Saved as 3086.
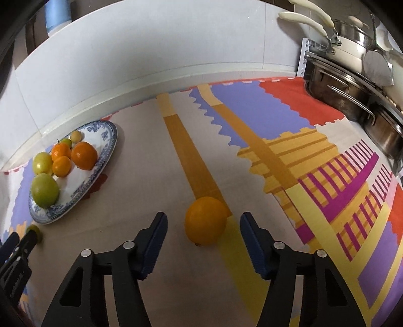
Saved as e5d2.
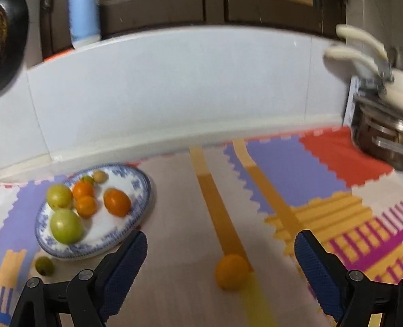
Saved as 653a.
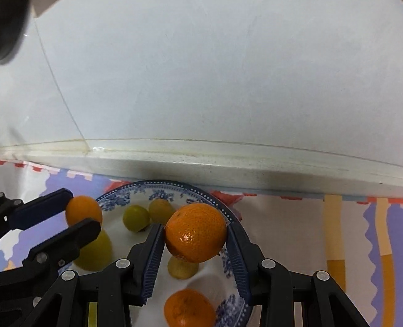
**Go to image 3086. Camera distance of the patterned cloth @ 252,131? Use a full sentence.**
From where the picture was taken, the patterned cloth @ 252,131 is about 0.210 m away.

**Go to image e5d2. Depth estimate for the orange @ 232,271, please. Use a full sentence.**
Measured from the camera, the orange @ 232,271 is 0.178 m away.

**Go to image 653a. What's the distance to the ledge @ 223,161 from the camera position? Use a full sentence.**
From where the picture was taken, the ledge @ 223,161 is about 0.195 m away.

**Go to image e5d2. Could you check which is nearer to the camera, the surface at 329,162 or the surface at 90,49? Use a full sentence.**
From the camera's viewpoint, the closer of the surface at 329,162 and the surface at 90,49 is the surface at 90,49.

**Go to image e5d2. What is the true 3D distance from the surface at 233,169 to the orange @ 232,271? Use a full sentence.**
The actual distance between the surface at 233,169 and the orange @ 232,271 is close to 0.213 m.

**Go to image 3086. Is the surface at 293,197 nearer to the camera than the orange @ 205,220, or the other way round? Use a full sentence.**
Comparing the orange @ 205,220 and the surface at 293,197, the smaller distance from the camera belongs to the orange @ 205,220.

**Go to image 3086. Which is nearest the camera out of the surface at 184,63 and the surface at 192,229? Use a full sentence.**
Between the surface at 184,63 and the surface at 192,229, the lens is nearest to the surface at 192,229.

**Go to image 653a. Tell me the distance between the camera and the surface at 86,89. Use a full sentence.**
The estimated depth of the surface at 86,89 from the camera is 0.168 m.

